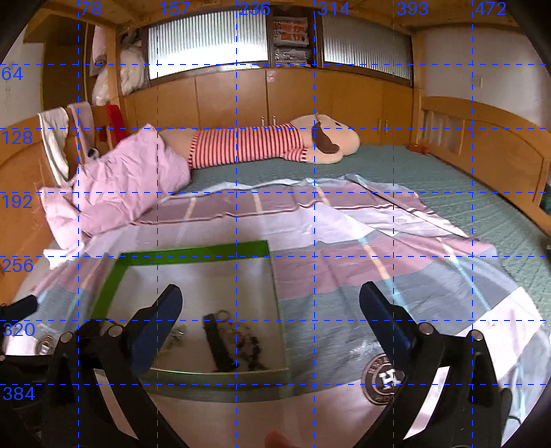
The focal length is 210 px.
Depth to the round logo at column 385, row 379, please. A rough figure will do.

It's roughly 19 cm from the lens.

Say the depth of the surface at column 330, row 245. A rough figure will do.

That's 43 cm.

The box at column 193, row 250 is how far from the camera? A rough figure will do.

About 33 cm.

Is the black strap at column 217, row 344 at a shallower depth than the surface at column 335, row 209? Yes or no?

Yes.

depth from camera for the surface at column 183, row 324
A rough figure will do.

29 cm, roughly.

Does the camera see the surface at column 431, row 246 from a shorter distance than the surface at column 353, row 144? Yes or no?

Yes.

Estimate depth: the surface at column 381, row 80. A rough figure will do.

It's roughly 103 cm from the lens.

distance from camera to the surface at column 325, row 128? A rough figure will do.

It's about 90 cm away.

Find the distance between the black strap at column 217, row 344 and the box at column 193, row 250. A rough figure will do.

Roughly 16 cm.

